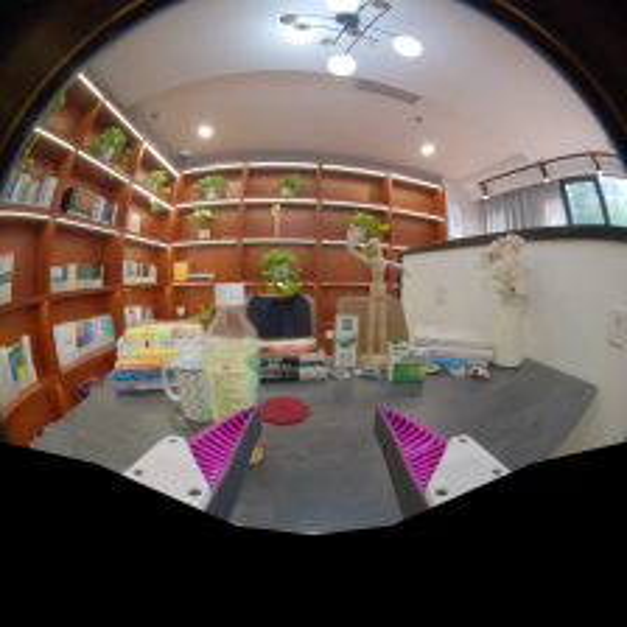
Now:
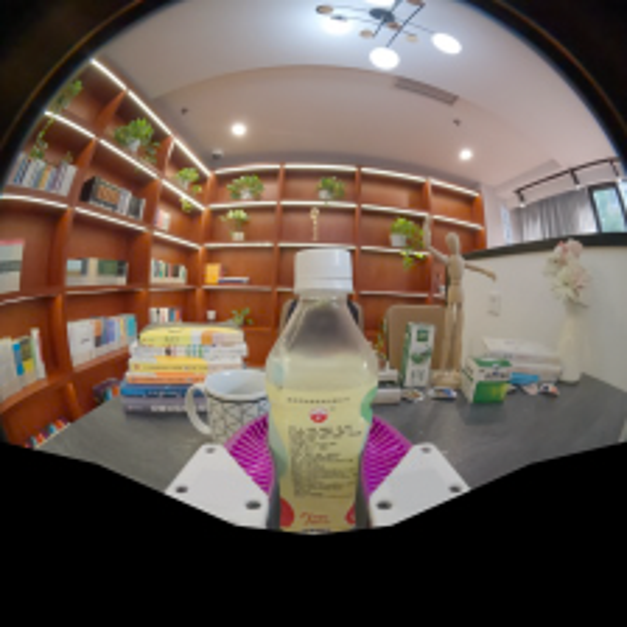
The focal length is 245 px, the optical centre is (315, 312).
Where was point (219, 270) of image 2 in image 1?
[187, 267]
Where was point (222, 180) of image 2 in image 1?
[189, 180]
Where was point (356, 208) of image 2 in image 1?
[317, 204]
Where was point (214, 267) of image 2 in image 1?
[181, 264]
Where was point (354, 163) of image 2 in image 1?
[315, 161]
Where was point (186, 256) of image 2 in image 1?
[155, 255]
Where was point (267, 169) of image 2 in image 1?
[231, 168]
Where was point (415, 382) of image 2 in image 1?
[344, 363]
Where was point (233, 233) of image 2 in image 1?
[200, 231]
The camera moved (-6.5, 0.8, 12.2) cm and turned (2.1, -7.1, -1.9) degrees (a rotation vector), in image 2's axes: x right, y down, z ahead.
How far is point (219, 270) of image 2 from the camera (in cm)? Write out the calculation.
Same point in image 1: (187, 267)
Lens distortion: too large to triangulate
Depth by eye ≈ 240.5 cm
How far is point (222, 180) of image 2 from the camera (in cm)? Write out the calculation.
Same point in image 1: (189, 180)
Lens distortion: too large to triangulate
Depth by eye ≈ 235.1 cm
